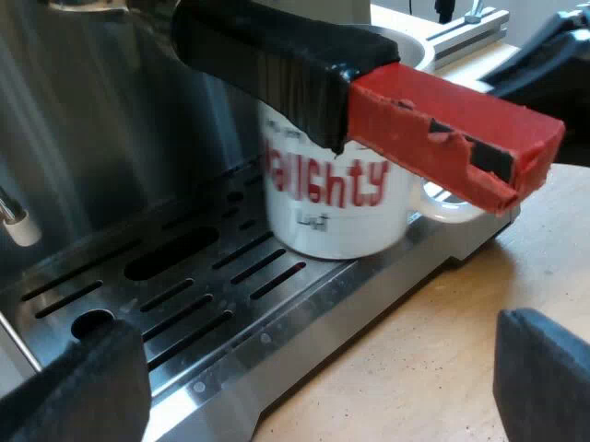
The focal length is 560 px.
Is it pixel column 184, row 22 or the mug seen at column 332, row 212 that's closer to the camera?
pixel column 184, row 22

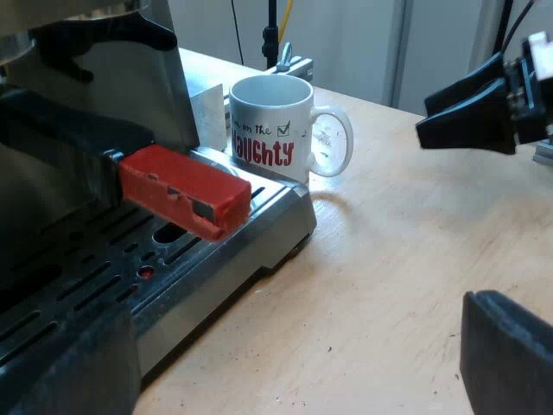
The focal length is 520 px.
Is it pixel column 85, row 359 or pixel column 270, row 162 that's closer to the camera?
pixel column 85, row 359

